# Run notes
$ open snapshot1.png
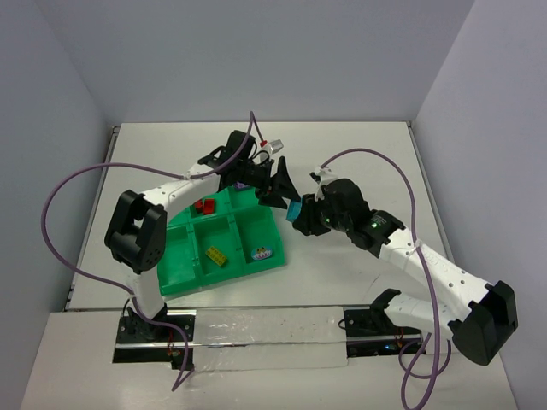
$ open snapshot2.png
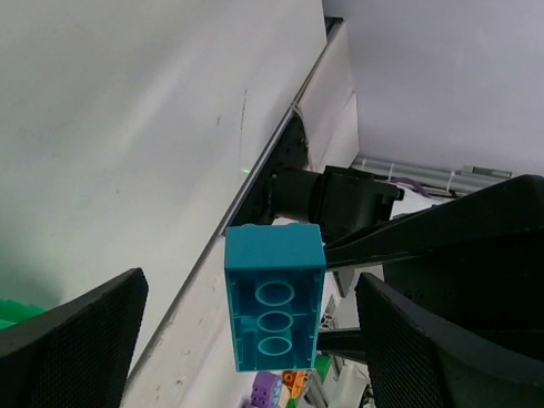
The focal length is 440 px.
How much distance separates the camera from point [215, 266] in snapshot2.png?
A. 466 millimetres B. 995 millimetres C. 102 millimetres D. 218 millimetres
A
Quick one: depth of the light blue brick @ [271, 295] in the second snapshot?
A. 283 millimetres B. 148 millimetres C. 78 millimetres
B
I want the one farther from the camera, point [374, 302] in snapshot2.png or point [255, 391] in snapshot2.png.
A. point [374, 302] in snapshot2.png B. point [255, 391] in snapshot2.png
B
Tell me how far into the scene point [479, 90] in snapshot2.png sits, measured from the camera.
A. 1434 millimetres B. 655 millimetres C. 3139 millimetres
B
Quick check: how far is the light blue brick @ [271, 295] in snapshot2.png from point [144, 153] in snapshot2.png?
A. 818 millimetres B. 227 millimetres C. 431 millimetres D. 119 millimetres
B
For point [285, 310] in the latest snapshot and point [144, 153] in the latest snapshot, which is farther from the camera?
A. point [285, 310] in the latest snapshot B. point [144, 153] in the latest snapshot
B
